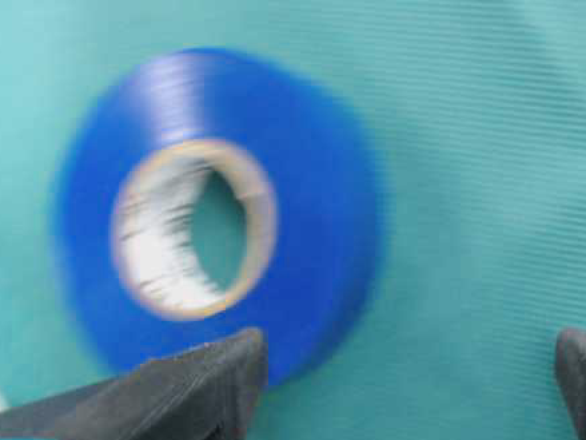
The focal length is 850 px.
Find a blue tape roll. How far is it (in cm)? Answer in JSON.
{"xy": [219, 96], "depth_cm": 17.1}
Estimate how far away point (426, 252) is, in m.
0.179
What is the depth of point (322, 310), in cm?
16.7
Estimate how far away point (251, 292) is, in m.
0.172
